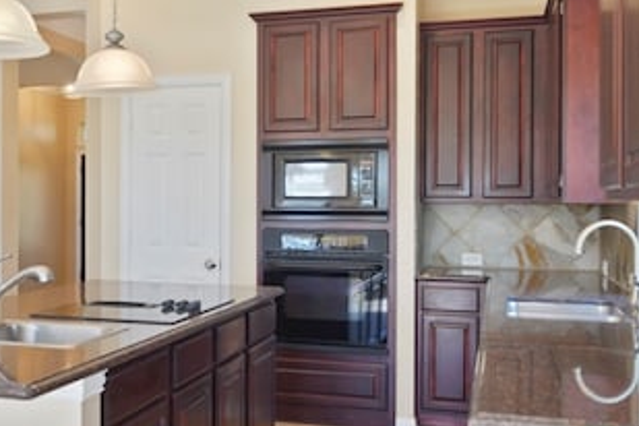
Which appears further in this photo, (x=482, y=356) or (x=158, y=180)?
(x=158, y=180)

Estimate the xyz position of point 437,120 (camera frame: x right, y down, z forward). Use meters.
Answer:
(0.72, -0.58, 5.57)

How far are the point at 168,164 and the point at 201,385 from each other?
2.63 metres

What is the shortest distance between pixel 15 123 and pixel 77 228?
5078mm

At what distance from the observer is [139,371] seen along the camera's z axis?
262 centimetres

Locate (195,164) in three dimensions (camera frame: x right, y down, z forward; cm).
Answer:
(-81, -32, 556)

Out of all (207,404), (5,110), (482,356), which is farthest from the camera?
(5,110)

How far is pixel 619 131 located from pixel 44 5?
5331mm

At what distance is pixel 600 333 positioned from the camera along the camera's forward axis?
121 inches

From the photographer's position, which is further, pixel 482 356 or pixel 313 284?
pixel 313 284

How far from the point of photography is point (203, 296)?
12.3 feet

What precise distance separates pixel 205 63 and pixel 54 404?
3.66 metres

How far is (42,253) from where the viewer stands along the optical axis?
11.0 metres

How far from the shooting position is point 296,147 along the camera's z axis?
528 cm

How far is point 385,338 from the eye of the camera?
5229 mm

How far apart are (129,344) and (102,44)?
3.68m

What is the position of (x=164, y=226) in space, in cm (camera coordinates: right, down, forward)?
(-102, 9, 559)

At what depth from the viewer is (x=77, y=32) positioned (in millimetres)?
7763

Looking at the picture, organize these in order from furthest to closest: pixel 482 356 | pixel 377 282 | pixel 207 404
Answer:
pixel 377 282
pixel 207 404
pixel 482 356

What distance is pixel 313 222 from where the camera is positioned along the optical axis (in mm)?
5258

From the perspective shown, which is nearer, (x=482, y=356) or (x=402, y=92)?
(x=482, y=356)

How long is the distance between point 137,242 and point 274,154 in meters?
1.12

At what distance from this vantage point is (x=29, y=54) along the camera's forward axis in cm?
335
